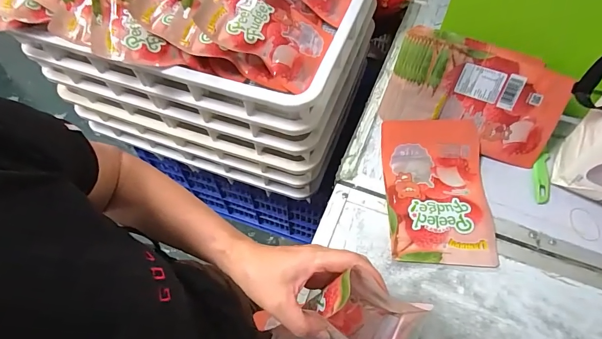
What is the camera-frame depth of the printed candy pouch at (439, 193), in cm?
58.0
